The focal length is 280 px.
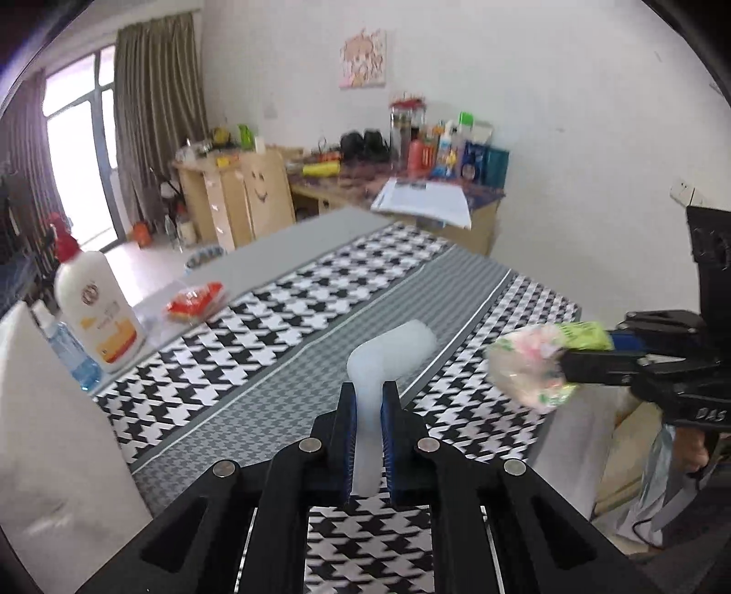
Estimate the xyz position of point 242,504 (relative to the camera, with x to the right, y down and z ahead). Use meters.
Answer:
(-0.035, 0.052, 0.060)

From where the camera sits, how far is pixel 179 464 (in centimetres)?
17.6

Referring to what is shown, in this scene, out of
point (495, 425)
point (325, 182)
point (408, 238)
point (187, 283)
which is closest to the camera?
point (495, 425)

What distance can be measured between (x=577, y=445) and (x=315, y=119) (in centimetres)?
176.2

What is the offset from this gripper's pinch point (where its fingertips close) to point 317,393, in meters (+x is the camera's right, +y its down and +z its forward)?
(-0.045, 0.033, 0.113)

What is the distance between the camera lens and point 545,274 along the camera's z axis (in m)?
0.919

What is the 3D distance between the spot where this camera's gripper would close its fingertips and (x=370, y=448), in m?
0.028

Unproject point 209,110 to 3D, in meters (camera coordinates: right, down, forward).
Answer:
(-1.769, -2.323, 2.125)

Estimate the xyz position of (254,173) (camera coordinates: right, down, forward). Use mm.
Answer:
(-402, -514, 845)

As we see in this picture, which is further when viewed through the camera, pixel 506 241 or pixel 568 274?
pixel 506 241

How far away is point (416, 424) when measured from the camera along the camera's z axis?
3.66 inches

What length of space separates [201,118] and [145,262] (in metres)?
1.834

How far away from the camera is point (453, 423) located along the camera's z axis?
0.221 m

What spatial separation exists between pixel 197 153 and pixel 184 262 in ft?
3.315

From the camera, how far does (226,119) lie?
197.1 centimetres

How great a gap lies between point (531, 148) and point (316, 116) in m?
1.175

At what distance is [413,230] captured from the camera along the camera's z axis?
0.505 meters

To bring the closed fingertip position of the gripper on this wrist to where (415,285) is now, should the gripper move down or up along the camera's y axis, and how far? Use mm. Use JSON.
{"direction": "up", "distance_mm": 78}

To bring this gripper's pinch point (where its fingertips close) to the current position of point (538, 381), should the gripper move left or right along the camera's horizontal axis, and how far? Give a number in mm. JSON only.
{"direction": "right", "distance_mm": 82}

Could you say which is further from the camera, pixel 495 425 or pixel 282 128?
pixel 282 128

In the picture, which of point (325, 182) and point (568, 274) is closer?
point (325, 182)

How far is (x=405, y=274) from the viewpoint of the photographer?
0.388 metres

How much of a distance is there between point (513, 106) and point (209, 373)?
1.110 m

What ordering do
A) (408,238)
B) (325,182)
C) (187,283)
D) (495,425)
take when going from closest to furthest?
(495,425), (187,283), (408,238), (325,182)

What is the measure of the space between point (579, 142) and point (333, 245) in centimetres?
87.8

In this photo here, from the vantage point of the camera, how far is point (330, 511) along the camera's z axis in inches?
6.52

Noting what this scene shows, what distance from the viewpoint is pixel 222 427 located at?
0.210m
